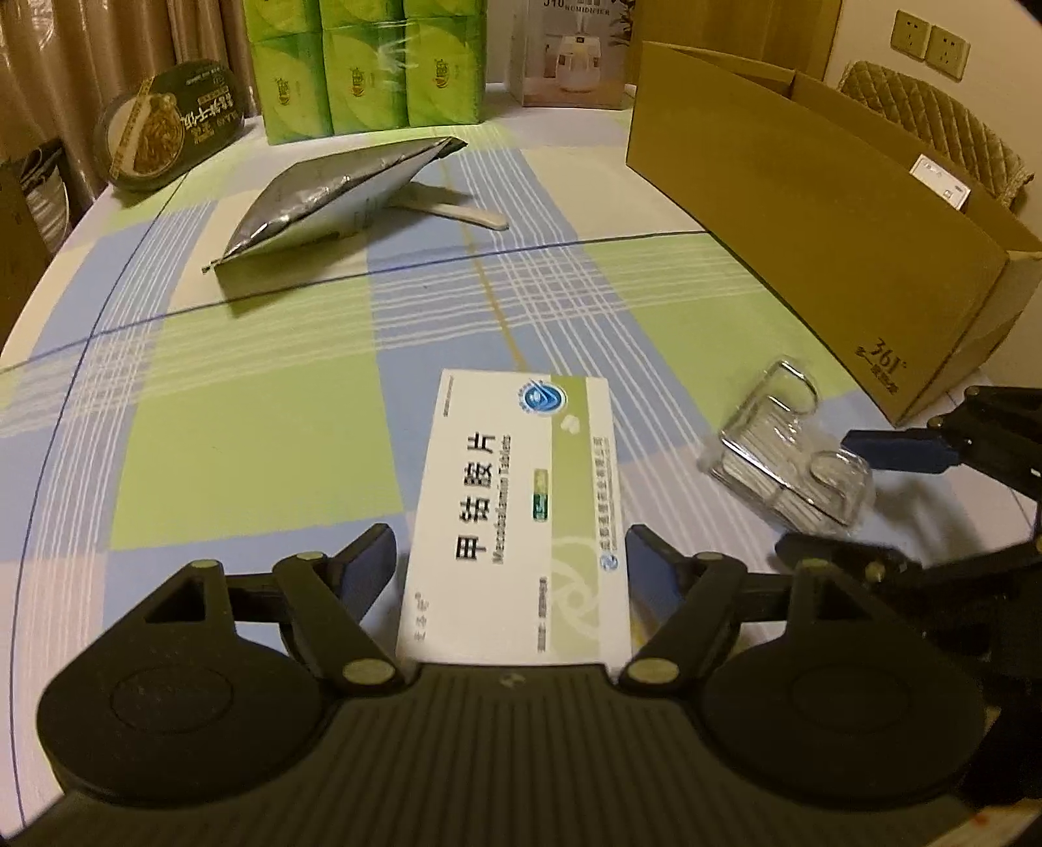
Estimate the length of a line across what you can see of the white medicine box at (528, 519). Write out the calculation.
Physical size ≈ 6.1 cm
Edge pixels: (416, 515), (621, 523)
Size in the image = √((621 − 416)² + (523 − 515)²) = 205 px
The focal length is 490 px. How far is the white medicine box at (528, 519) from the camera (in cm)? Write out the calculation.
Depth = focal length × physical size ÷ size in the image = 490 × 6.1 ÷ 205 = 14.6 cm
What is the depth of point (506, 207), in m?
0.345
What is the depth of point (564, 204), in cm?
35.2
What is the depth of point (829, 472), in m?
0.173
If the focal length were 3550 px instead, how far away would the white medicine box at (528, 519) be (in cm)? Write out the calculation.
Depth = focal length × physical size ÷ size in the image = 3550 × 6.1 ÷ 205 = 105.6 cm
